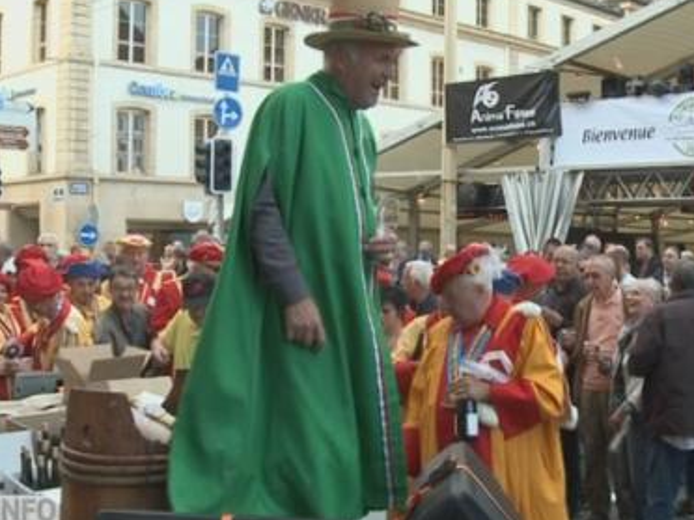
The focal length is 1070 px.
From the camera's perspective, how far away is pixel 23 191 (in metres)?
33.8

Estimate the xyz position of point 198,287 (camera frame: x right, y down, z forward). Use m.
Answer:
(-0.80, 0.15, 5.95)

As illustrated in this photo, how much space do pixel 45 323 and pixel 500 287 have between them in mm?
2874

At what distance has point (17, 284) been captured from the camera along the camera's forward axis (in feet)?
22.2

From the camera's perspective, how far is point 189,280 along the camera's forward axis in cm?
607

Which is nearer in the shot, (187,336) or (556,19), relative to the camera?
(187,336)

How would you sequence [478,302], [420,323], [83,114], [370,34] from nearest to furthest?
1. [370,34]
2. [478,302]
3. [420,323]
4. [83,114]

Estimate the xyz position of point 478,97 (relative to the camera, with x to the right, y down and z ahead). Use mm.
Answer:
(1939, -2396, 15699)

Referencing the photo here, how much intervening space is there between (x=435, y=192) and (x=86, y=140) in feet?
52.8

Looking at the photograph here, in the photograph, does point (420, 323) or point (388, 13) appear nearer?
point (388, 13)

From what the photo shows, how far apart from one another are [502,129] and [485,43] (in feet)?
92.1

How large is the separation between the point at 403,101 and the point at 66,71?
12830mm

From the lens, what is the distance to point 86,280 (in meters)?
7.87

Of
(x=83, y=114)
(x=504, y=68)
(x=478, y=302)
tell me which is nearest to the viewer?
(x=478, y=302)

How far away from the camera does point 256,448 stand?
2.96 metres

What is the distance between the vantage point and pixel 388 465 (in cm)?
311

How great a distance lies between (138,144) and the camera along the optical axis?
33.4 m

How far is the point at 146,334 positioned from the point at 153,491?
175 inches

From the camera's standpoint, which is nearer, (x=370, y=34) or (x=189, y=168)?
(x=370, y=34)

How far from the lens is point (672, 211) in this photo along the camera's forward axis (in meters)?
21.3

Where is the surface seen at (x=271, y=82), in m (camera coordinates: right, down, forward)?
(-2.49, -5.89, 35.92)

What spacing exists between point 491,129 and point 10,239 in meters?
23.1

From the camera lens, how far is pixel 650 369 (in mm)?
5811
